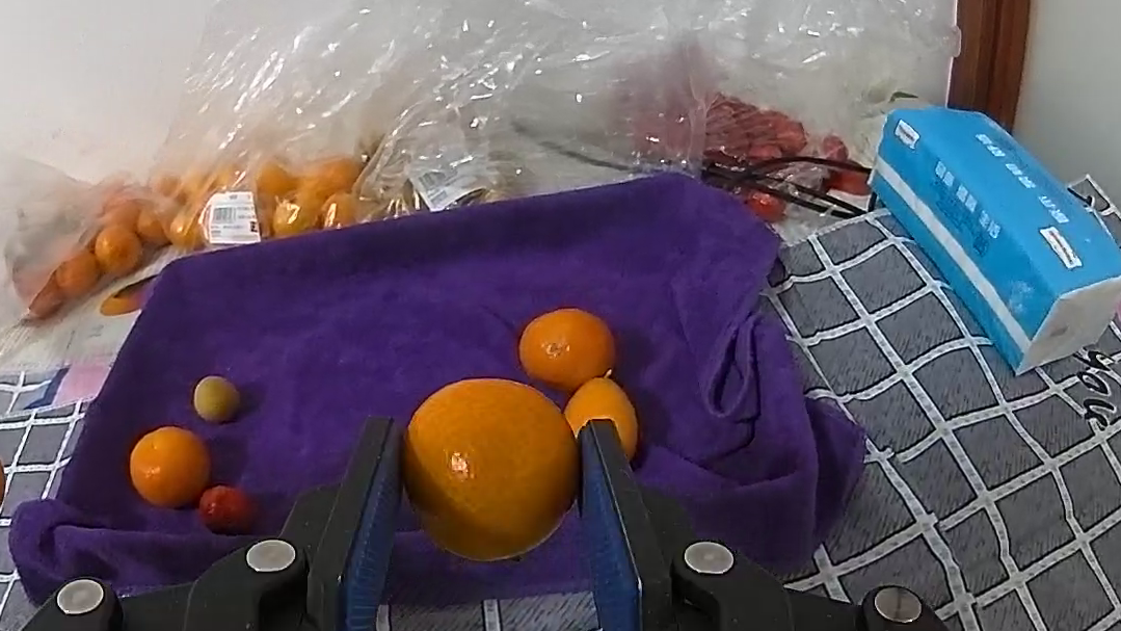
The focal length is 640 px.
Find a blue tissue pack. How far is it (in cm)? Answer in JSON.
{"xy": [1035, 266], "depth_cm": 20.8}
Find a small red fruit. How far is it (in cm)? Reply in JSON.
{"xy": [227, 510], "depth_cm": 24.5}
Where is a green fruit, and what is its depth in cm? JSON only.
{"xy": [215, 393], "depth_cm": 30.1}
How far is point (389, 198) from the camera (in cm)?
39.6
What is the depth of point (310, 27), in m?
0.402
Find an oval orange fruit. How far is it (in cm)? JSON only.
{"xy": [491, 473], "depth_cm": 10.0}
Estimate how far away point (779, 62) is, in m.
0.401
